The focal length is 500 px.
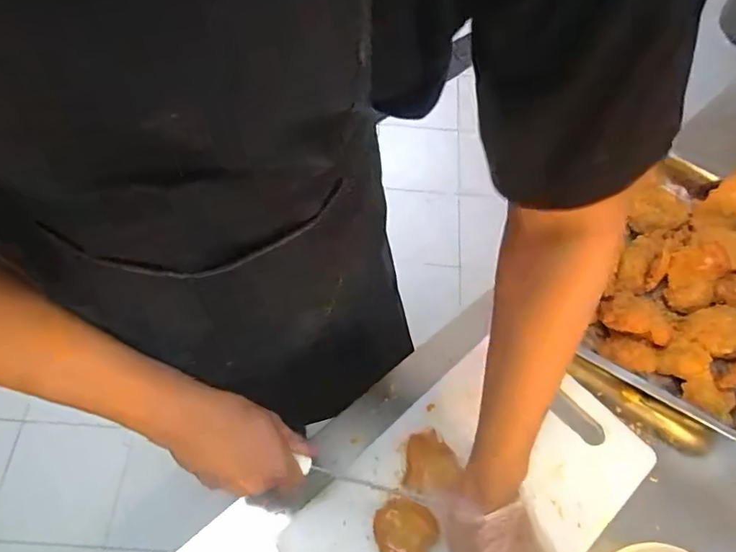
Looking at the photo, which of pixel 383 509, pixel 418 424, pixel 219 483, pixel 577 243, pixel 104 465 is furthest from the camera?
pixel 104 465

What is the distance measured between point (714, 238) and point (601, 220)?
48.9 centimetres

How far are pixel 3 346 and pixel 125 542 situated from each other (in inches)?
45.55

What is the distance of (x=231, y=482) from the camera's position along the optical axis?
418 mm

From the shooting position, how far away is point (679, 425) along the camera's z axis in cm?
64.0

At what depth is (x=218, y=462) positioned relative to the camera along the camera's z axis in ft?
1.38

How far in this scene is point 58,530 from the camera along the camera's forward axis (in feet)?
3.85

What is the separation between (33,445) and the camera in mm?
1349

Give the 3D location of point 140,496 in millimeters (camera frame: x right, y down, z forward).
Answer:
(-625, 613, 1325)

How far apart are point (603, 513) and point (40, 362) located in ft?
1.87

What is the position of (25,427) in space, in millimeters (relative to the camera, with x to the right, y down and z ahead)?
(-957, 432, 1383)

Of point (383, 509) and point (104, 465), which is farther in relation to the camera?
point (104, 465)

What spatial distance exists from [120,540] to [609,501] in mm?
1223

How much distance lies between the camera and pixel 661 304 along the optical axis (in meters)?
0.70

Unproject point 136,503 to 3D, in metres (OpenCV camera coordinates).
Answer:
(-0.628, 0.623, 1.308)

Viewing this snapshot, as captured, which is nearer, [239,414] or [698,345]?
[239,414]

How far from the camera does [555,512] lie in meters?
0.54

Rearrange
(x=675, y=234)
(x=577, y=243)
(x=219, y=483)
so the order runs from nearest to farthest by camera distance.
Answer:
(x=577, y=243) → (x=219, y=483) → (x=675, y=234)

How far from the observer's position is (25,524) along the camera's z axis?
1.19 meters

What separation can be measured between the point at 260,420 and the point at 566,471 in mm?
371

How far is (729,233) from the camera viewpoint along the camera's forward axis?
27.94 inches

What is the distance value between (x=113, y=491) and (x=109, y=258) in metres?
1.22

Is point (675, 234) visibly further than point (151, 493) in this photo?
No
